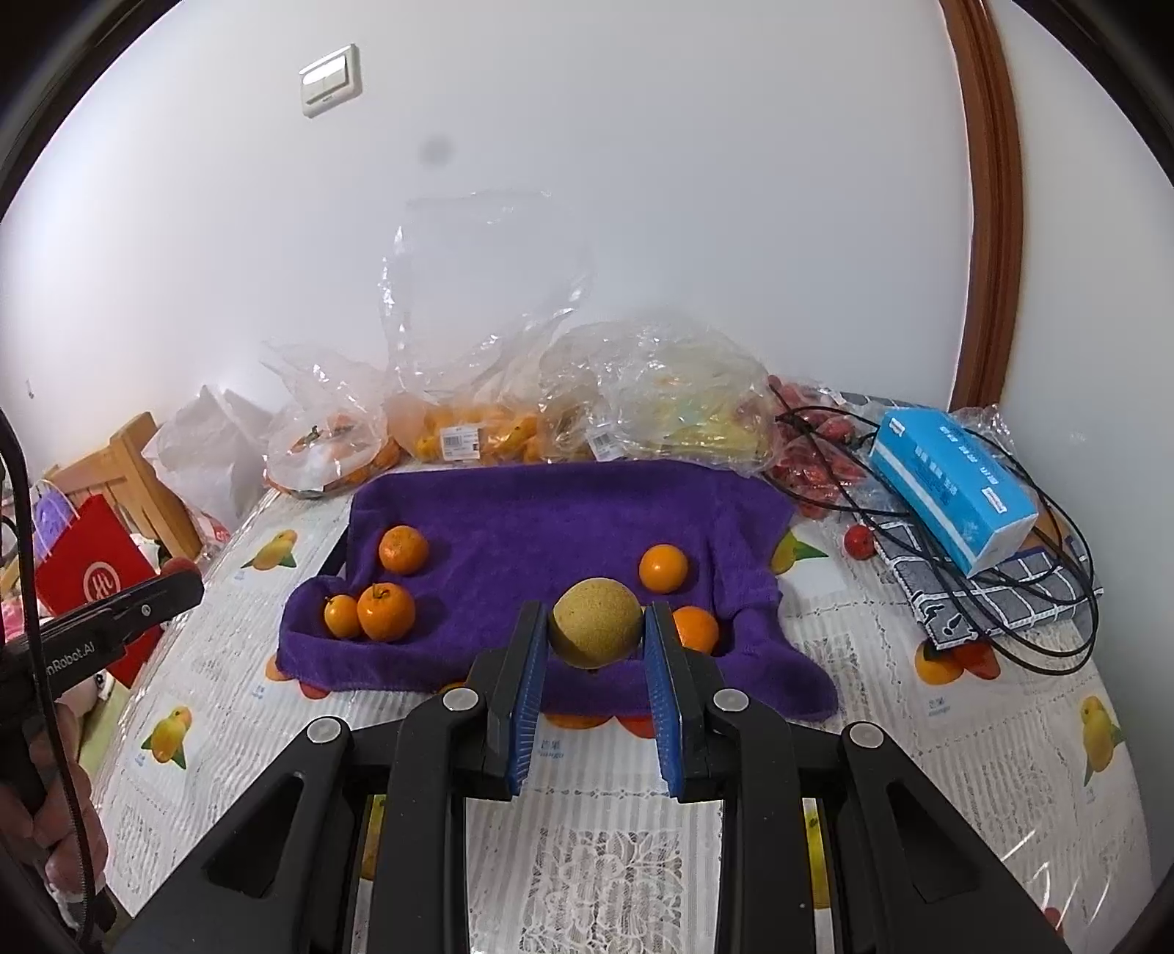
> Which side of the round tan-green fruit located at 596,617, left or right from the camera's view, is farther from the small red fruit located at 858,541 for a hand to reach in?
left
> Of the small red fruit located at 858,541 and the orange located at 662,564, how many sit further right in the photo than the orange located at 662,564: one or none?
one
